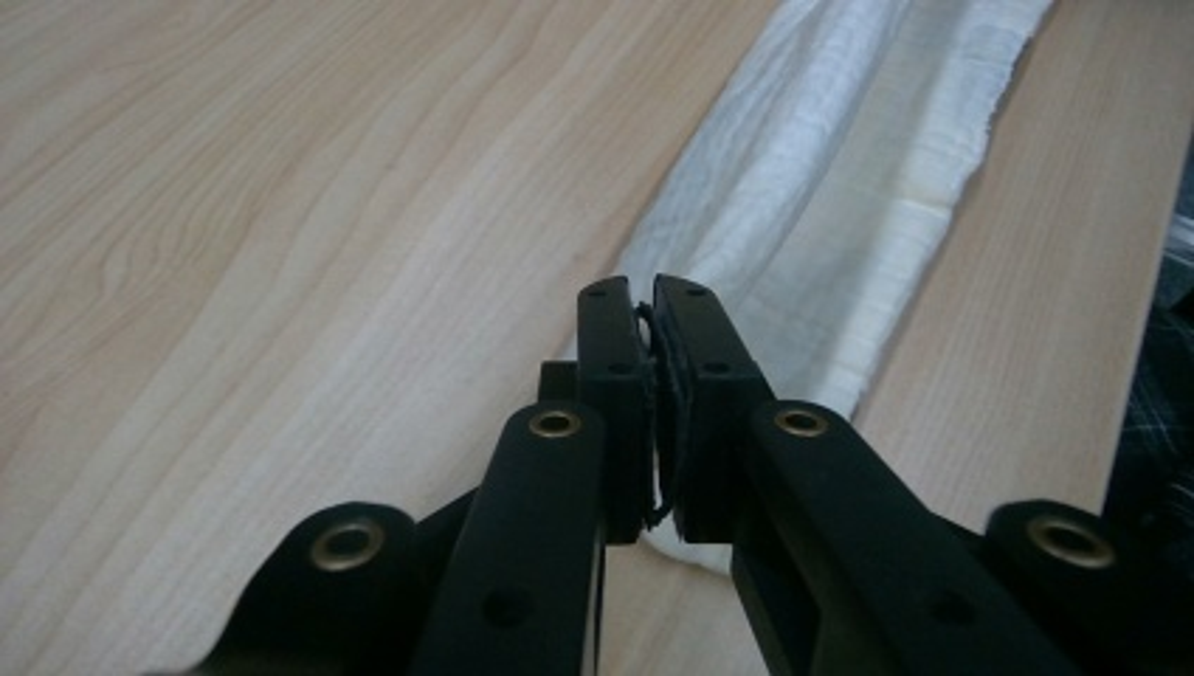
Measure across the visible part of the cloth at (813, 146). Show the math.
Physical size: about 8.8 cm
Edge pixels: (720, 100), (949, 214)
Apparent size = sqrt((949 - 720)^2 + (214 - 100)^2) = 256 px
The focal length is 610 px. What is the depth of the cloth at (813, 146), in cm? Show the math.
Depth = focal length * physical size / apparent size = 610 * 8.8 / 256 = 21.0 cm
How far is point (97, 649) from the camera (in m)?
0.14
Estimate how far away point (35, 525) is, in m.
0.15
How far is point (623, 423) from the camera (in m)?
0.08
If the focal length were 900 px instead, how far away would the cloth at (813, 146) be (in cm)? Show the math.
Depth = focal length * physical size / apparent size = 900 * 8.8 / 256 = 30.9 cm
